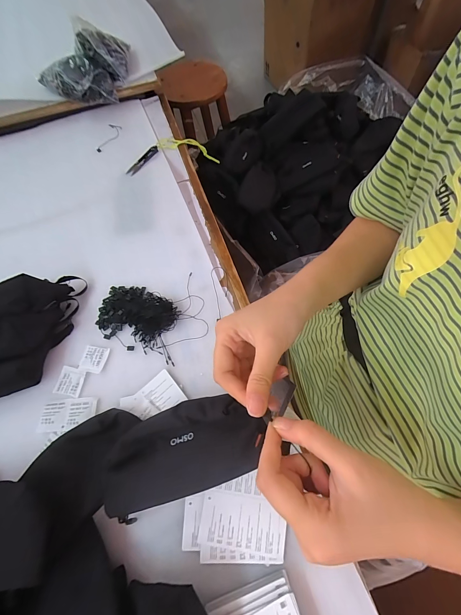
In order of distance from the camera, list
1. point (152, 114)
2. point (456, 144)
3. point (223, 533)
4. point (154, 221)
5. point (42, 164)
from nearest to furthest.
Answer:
point (456, 144) → point (223, 533) → point (154, 221) → point (42, 164) → point (152, 114)

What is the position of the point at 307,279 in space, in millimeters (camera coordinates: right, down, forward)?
(73, -27, 250)

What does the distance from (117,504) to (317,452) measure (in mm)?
233

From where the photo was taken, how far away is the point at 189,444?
0.966 ft

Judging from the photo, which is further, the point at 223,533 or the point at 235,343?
the point at 223,533

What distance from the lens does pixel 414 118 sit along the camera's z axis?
0.736ft

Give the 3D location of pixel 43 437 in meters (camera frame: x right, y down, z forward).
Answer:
(-0.248, 0.173, 0.381)

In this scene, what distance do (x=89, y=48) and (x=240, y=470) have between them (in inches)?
34.00

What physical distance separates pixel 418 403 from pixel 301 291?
0.524ft

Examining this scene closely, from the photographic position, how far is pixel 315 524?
0.15 metres

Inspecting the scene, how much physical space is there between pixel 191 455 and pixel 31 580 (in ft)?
0.57

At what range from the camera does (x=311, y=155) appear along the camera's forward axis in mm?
796

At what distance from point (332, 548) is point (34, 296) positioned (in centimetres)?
45.4

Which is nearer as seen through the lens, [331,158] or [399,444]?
[399,444]

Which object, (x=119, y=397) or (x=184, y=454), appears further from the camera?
(x=119, y=397)

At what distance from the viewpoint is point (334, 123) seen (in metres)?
0.81

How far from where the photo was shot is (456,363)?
201 millimetres

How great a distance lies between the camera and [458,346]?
19.7 centimetres

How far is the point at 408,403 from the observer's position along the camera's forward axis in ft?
0.86

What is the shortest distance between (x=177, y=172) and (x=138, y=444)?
1.716ft

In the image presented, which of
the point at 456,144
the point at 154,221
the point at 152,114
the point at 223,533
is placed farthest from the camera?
the point at 152,114

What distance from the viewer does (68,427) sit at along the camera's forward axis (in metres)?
0.38

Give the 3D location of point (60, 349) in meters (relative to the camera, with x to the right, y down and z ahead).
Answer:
(-0.261, 0.063, 0.438)
